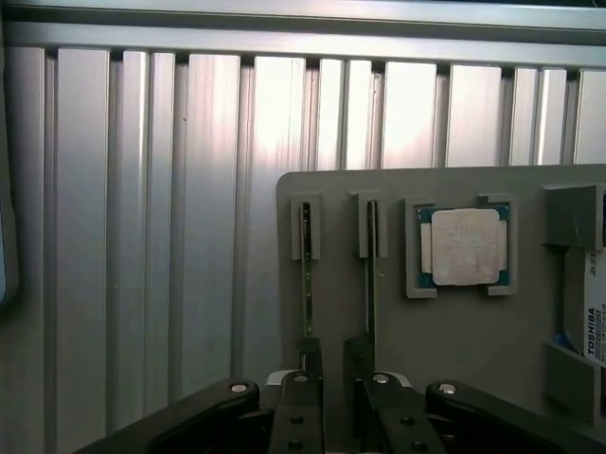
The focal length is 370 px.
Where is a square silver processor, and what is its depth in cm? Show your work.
Pixel: (464, 241)
Endpoints: (421, 246), (506, 246)
Apparent span = 506 - 421 = 85 px
Real span ≈ 4.8 cm
Distance from the camera = focal length · real span / apparent span = 370 · 4.8 / 85 = 20.9 cm
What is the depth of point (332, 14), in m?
0.223
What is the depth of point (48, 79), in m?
0.227
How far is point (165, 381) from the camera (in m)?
0.234
